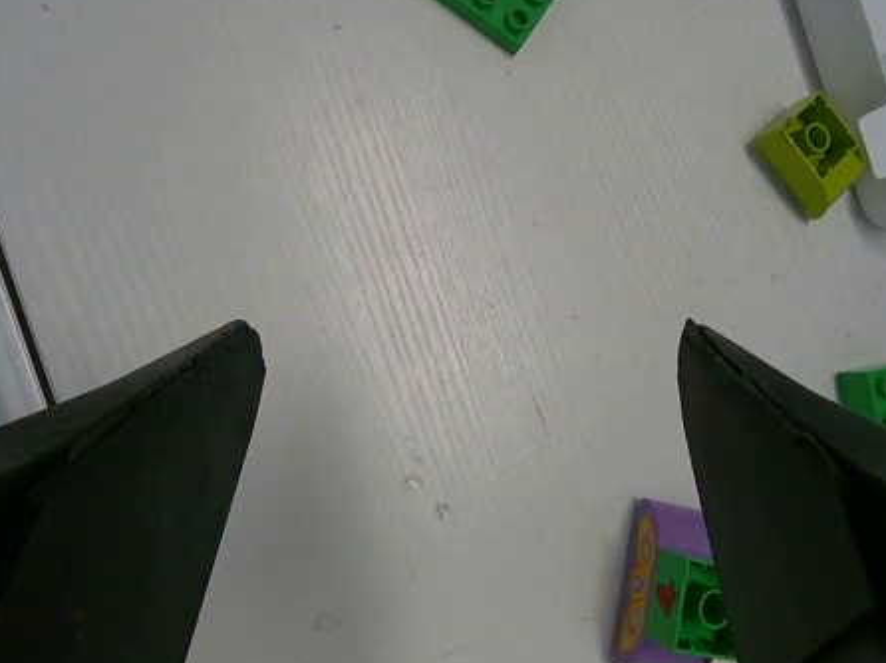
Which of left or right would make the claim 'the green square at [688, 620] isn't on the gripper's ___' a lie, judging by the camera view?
Right
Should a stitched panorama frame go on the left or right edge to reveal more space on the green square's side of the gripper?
Right
